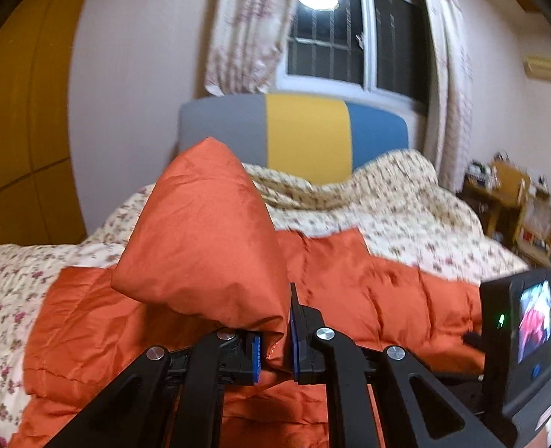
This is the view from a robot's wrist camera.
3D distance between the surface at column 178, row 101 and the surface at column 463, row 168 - 187 centimeters
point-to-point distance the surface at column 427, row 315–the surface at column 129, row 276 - 27 centimeters
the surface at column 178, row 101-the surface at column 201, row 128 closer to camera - The surface at column 201, row 128
